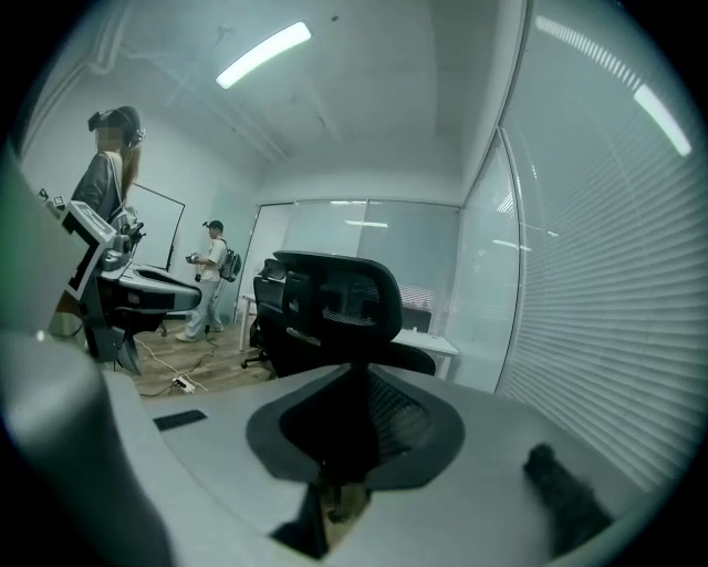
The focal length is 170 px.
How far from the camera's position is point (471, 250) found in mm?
1410

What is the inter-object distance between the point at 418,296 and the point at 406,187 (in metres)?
1.504

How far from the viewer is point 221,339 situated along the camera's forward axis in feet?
6.771

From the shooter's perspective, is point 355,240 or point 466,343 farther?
point 355,240

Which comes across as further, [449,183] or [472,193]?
[449,183]

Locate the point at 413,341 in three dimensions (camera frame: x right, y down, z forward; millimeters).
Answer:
(486, 509, 1361)

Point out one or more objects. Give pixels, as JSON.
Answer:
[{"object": "backrest", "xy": [339, 300]}]

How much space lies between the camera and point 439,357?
1.228 m

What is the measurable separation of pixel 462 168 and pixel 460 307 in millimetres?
1845

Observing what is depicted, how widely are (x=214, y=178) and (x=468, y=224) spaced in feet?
12.874

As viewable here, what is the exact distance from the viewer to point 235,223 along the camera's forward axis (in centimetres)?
265.5

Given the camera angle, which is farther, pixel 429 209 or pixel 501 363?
pixel 429 209

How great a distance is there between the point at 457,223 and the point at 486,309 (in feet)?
4.423

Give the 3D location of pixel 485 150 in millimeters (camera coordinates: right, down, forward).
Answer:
(1103, -1142, 996)

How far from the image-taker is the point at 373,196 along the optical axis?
2237 mm

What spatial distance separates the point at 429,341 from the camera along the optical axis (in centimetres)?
144.1

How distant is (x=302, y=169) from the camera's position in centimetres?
274.1

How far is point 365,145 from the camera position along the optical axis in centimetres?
241.1
